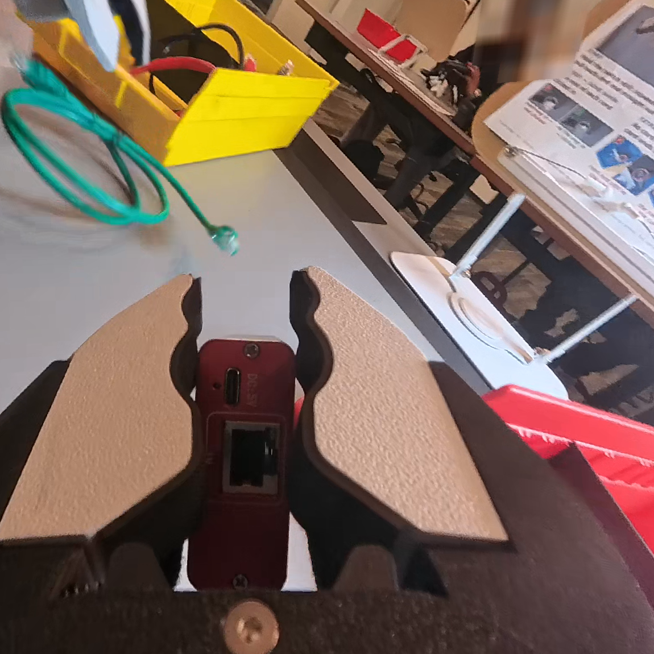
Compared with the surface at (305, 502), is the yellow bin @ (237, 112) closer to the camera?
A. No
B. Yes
A
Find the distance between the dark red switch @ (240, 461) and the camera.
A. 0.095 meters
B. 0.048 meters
A
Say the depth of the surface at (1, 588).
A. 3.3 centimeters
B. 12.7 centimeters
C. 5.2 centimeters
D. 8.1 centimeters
C
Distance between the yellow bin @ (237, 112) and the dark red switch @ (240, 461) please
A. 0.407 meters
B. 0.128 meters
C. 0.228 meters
A
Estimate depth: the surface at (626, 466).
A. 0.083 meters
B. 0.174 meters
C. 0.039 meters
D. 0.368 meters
D
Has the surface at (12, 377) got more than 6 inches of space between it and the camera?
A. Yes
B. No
A
